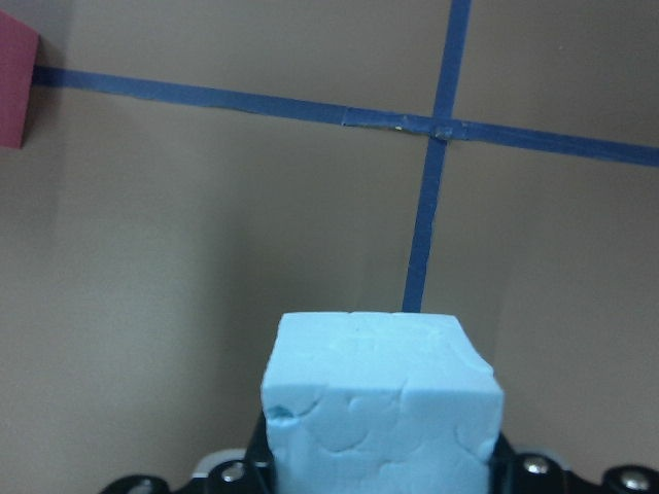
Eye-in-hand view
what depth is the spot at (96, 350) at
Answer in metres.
0.255 metres
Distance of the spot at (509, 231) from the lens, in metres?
0.252 metres
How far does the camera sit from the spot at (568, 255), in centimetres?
25.3 centimetres
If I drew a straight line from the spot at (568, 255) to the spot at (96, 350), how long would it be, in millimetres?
257 millimetres
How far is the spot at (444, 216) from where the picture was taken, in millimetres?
251 millimetres
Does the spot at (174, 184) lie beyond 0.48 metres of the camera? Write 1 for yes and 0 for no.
0
